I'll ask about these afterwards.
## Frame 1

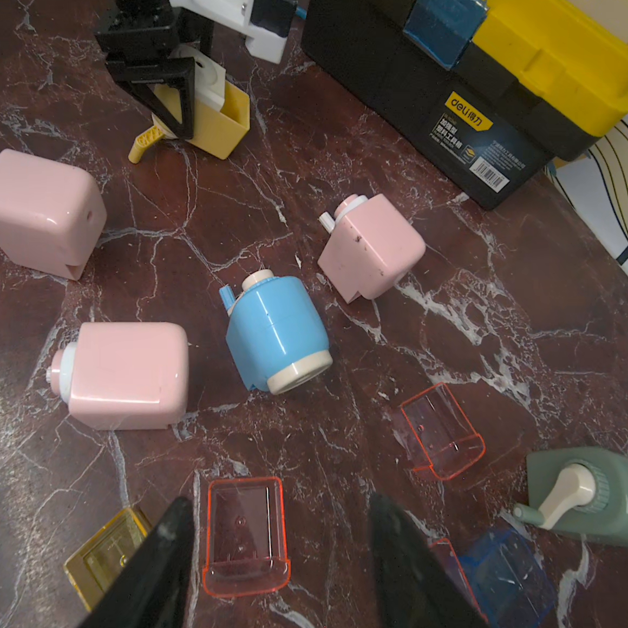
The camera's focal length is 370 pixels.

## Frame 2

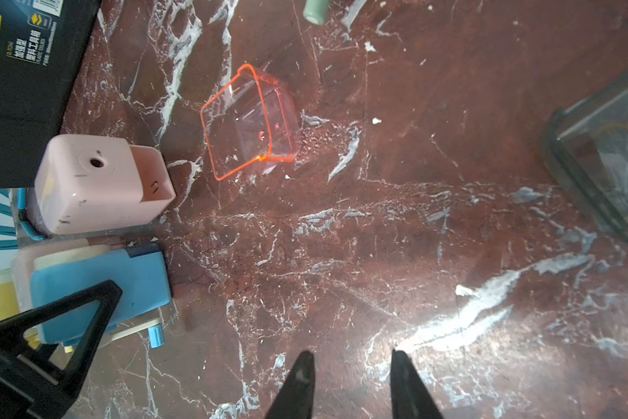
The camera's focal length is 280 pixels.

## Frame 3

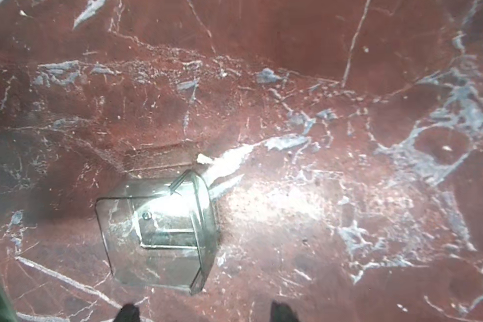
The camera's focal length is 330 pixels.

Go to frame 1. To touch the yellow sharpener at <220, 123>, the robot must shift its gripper 61 mm to the left, 77 mm up and 328 mm forward.
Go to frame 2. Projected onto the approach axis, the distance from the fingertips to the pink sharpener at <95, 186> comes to 125 mm.
